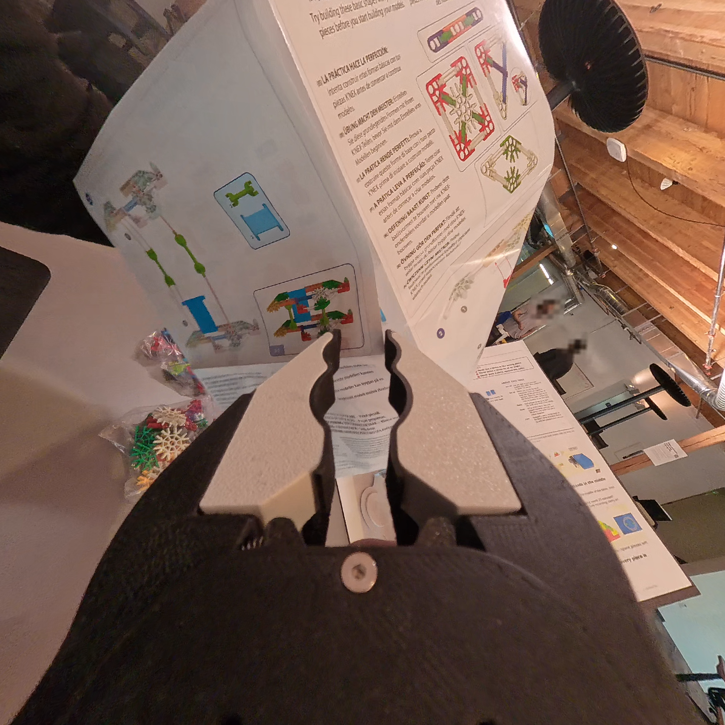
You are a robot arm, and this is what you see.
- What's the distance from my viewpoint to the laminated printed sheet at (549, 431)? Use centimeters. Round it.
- Its depth is about 53 centimeters.
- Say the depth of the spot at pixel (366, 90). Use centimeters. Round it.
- It's roughly 13 centimeters from the lens.
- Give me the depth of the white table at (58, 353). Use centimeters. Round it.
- 36 centimeters.
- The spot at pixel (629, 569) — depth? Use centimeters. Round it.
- About 41 centimeters from the camera.
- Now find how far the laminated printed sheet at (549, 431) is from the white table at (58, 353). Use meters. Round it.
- About 0.72 meters apart.
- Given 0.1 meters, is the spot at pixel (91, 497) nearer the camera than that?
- no
